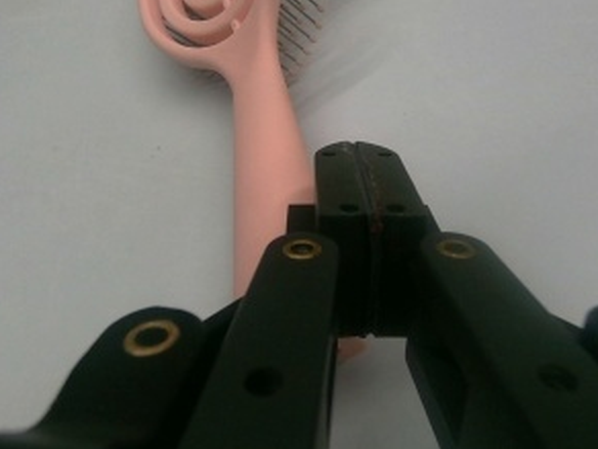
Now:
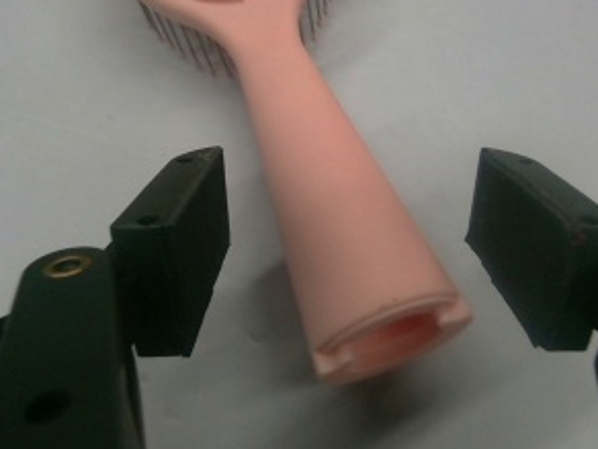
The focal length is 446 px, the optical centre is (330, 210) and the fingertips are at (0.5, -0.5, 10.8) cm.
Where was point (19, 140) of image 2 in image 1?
[88, 180]
